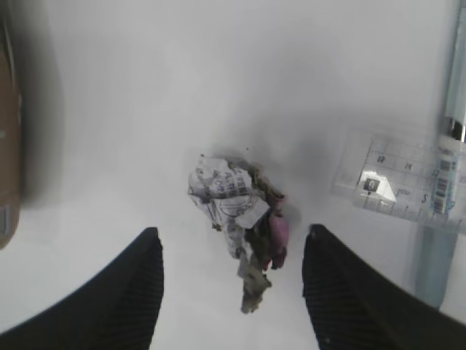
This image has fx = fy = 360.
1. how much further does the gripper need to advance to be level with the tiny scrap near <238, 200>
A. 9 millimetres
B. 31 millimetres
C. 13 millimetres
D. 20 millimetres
B
